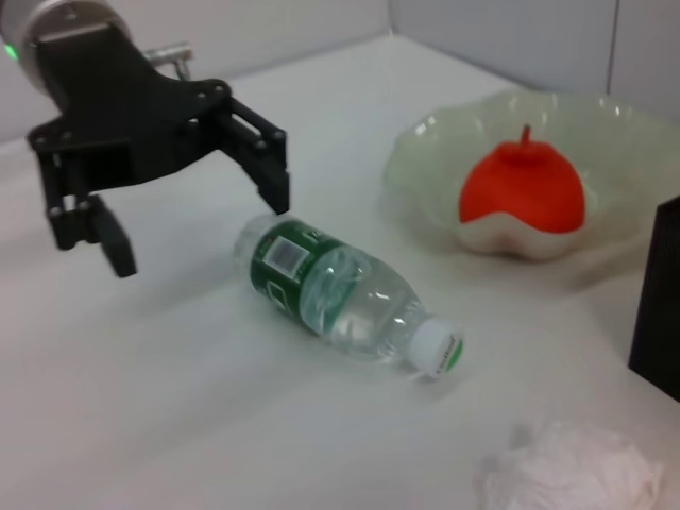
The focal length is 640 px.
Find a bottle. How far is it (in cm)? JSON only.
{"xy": [336, 289], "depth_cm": 38.9}
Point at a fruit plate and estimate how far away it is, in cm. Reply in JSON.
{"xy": [622, 151], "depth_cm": 51.8}
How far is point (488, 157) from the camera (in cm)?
47.2
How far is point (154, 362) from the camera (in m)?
0.433
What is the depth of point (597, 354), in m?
0.388
